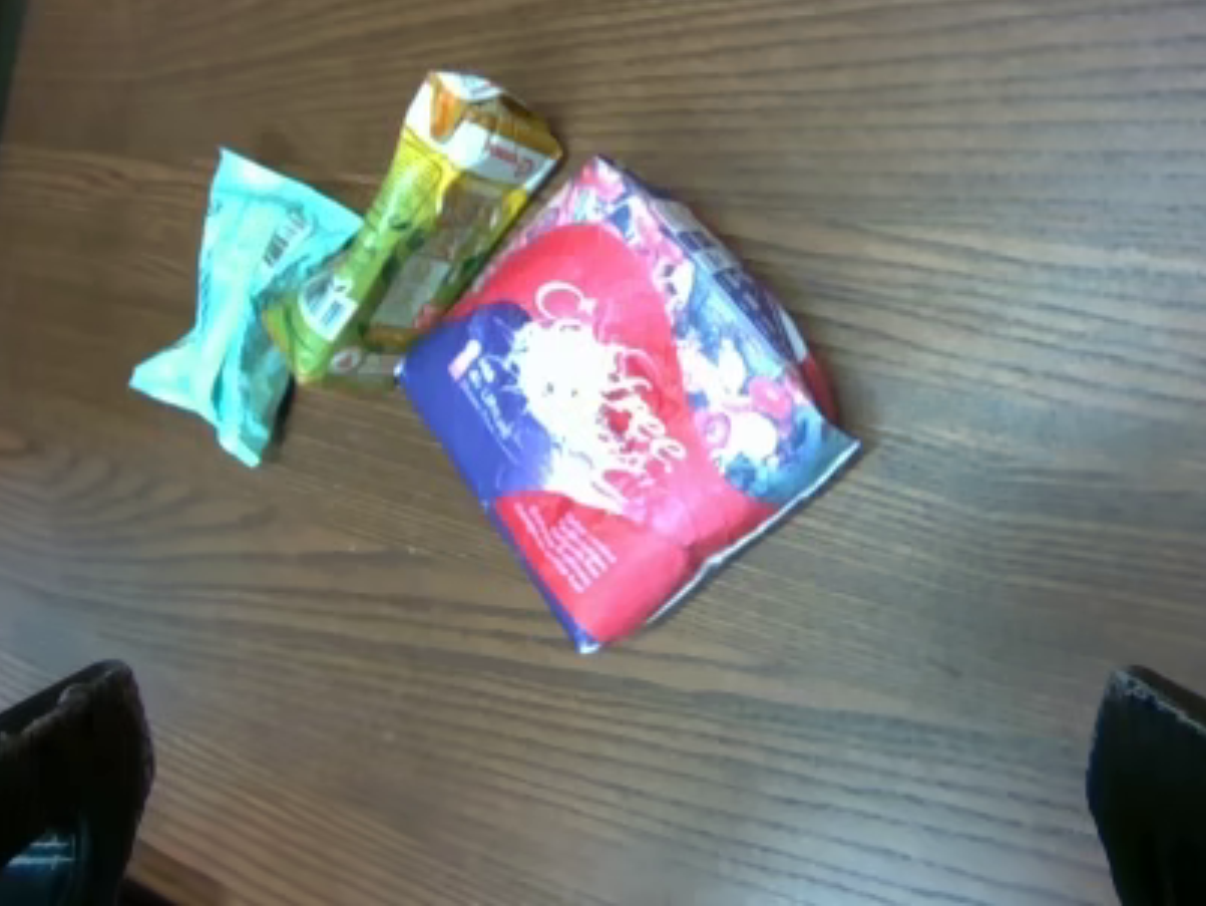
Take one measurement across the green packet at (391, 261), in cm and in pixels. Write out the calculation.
Physical size ≈ 13.8 cm
Edges: (307, 381), (509, 96)
Apparent size = sqrt((509 - 307)^2 + (381 - 96)^2) = 349 px
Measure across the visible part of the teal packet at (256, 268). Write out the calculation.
Physical size ≈ 11.6 cm
Edges: (196, 414), (293, 180)
Apparent size = sqrt((293 - 196)^2 + (414 - 180)^2) = 253 px
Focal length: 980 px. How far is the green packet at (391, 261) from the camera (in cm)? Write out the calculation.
Depth = focal length * physical size / apparent size = 980 * 13.8 / 349 = 38.8 cm
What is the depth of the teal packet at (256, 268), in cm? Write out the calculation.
Depth = focal length * physical size / apparent size = 980 * 11.6 / 253 = 44.9 cm
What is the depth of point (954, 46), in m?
0.343
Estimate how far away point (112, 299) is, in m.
0.522
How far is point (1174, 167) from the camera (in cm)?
31.2
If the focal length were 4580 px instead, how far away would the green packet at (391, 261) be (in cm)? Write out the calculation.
Depth = focal length * physical size / apparent size = 4580 * 13.8 / 349 = 181.1 cm
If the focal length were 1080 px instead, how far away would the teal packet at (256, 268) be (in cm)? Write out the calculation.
Depth = focal length * physical size / apparent size = 1080 * 11.6 / 253 = 49.5 cm
